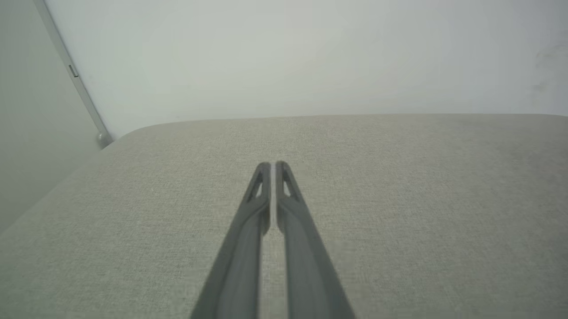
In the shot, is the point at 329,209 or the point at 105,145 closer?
the point at 329,209

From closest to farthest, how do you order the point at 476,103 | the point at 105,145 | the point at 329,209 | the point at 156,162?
the point at 329,209, the point at 156,162, the point at 476,103, the point at 105,145

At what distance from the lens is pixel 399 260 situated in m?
0.200

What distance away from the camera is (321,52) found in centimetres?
58.9

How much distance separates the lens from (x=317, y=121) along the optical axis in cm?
47.2

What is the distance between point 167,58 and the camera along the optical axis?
2.039 feet

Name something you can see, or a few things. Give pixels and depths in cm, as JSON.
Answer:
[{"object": "thin metal strip", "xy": [72, 71], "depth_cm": 63.2}]

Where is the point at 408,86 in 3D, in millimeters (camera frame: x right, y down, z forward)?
(365, -196, 629)

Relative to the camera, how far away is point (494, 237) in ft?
0.692

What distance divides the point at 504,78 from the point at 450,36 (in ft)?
0.749

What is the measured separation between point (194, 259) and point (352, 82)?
0.597m

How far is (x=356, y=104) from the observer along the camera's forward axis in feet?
2.180

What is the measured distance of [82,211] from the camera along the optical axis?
0.268 m

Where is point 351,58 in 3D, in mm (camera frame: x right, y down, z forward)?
(185, -261, 596)

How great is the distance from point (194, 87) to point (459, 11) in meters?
0.748

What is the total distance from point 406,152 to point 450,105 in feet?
1.576

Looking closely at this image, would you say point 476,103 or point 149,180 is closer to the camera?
point 149,180

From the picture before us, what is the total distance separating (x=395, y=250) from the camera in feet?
0.681
